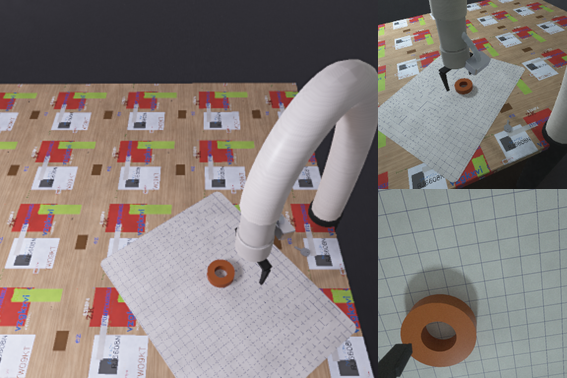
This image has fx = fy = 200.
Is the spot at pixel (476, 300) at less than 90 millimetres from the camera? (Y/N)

N.

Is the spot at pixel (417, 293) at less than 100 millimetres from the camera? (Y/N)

N.

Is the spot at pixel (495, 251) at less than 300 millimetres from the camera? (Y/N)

Y.

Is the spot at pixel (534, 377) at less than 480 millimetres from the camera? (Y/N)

Y.

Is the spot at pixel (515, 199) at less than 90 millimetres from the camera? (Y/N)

N.

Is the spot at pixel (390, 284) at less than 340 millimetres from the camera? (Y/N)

Y.

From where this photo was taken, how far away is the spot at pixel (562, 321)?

Approx. 199 millimetres.

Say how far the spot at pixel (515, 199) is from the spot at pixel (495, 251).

Approx. 45 millimetres.

